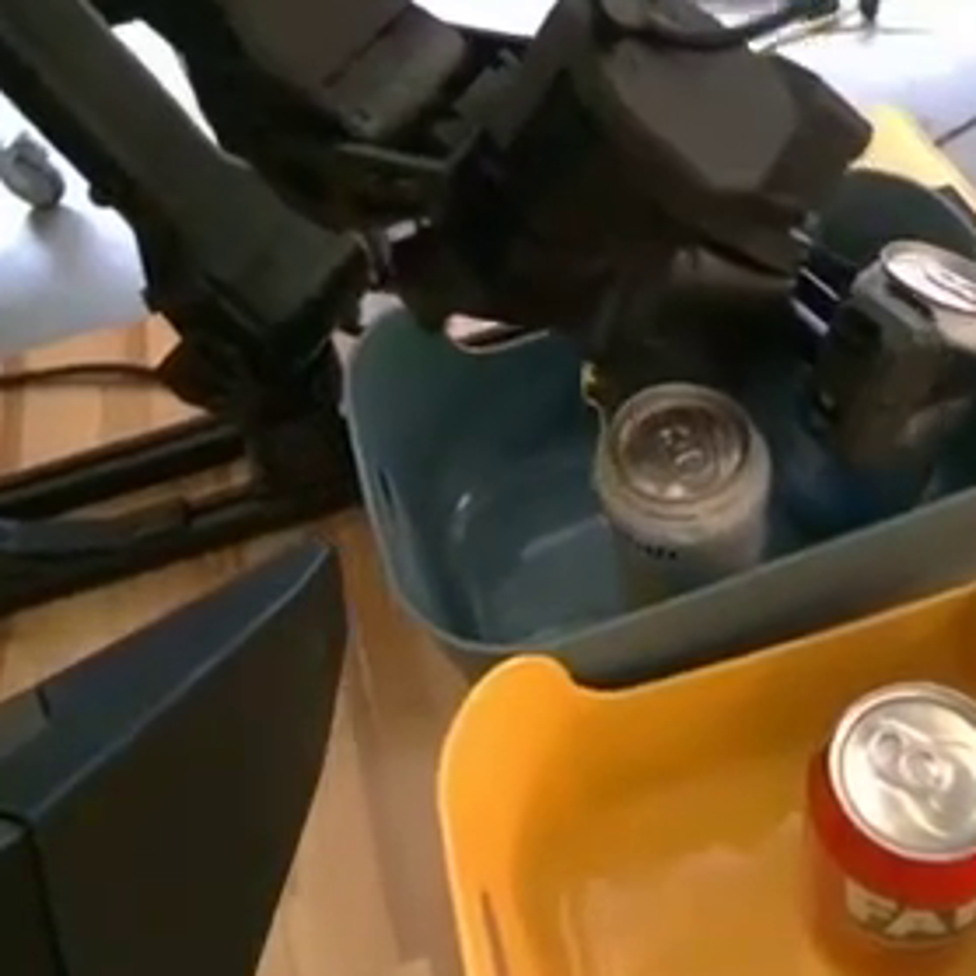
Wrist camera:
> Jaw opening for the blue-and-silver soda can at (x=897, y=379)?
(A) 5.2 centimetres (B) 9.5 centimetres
(A) 5.2 centimetres
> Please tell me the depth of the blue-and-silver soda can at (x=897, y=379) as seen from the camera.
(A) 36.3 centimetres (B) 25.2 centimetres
(A) 36.3 centimetres
